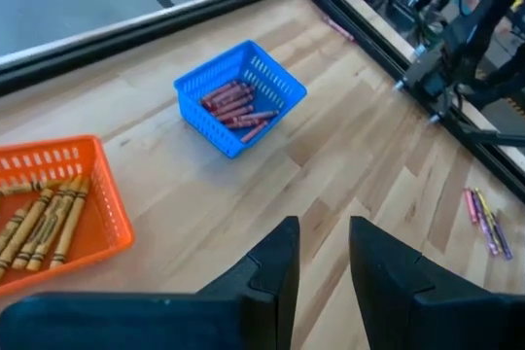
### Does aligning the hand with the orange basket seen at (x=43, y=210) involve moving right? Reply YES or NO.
NO

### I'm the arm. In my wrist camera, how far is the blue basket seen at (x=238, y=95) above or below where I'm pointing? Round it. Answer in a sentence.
The end-effector-frame vertical offset from the gripper line to the blue basket seen at (x=238, y=95) comes out to 1 centimetre up.

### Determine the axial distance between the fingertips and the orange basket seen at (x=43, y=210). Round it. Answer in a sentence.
Looking down the gripper's axis, the fingertips are behind the orange basket seen at (x=43, y=210) by 16 centimetres.

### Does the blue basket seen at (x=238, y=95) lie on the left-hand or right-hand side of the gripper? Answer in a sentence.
The blue basket seen at (x=238, y=95) is positioned to the gripper's left.

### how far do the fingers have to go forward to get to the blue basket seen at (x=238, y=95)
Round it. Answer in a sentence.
The gripper's remaining advance to be level with the blue basket seen at (x=238, y=95) is 37 centimetres.

